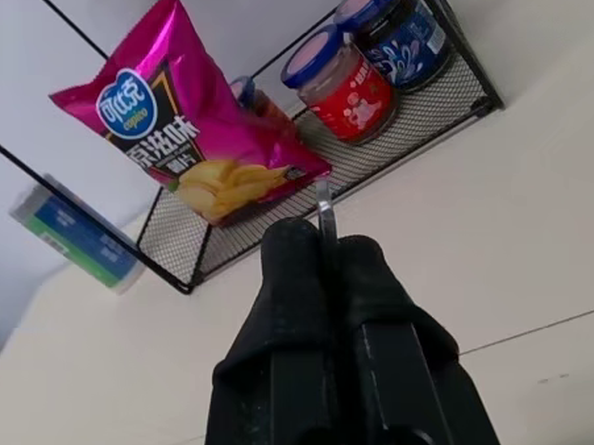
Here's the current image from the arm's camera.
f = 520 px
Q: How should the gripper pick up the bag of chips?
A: Pinch it gently by its sealed edge so the chips inside don't get crushed.
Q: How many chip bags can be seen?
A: There is one chip bag.
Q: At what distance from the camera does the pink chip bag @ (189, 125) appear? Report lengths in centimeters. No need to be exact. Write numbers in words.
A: Thirty-seven centimetres
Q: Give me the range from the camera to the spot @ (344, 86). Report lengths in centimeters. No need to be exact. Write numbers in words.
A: Thirty-nine centimetres
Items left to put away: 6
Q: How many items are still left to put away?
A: There are 6 items left to put away.
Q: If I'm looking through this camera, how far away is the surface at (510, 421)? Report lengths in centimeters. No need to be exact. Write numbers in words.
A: Twenty centimetres
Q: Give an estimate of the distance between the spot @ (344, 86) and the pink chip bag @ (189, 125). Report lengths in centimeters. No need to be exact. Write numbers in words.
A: Twelve centimetres
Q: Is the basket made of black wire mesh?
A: Yes, it is.
